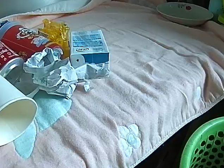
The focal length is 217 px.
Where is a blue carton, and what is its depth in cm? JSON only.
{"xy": [90, 45], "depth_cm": 36.8}
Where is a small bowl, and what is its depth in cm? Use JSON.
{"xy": [184, 13], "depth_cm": 62.6}
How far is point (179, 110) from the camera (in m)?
0.341
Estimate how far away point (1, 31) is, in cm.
34.3
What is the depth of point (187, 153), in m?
0.288
